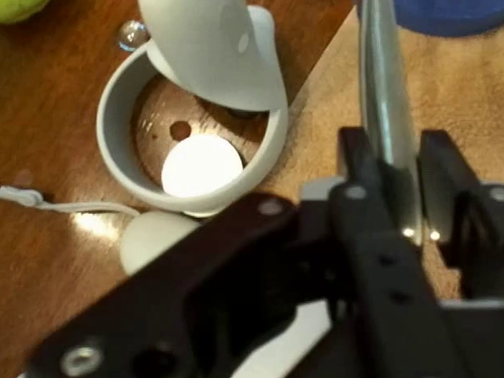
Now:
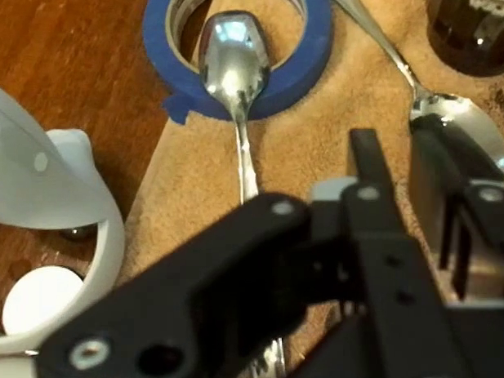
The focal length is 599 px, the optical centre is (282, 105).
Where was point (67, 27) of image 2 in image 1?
out of view
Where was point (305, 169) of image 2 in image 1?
[482, 102]
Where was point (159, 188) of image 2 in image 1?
[327, 85]
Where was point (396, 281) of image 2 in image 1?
on the gripper
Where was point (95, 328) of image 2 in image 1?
on the gripper
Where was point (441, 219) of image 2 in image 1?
on the gripper
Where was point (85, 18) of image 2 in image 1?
out of view
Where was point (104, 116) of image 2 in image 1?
out of view
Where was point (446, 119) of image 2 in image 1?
out of view
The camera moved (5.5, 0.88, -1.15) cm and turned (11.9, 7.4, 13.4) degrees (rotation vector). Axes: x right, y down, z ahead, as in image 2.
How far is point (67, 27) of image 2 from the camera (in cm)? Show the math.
Match in image 1: out of view, so can't triangulate
Depth by eye ≈ 37.9 cm
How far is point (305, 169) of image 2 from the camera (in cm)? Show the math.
Match in image 1: (482, 102)
Lens distortion: small
Without the rotation = (482, 102) rotated by (-11.9, -7.4, -13.4) degrees = (410, 188)
Disparity in x = 410 − 305 = 105 px
Pixels from centre = 410 − 282 = 128 px
Depth = (focal length × move right − pixels from centre × move ahead) ÷ disparity = (599 × 5.5 − 128 × (-1.15)) ÷ 105 = (3294.5 − (-147.2)) ÷ 105 = 3441.7 ÷ 105 = 32.8 cm
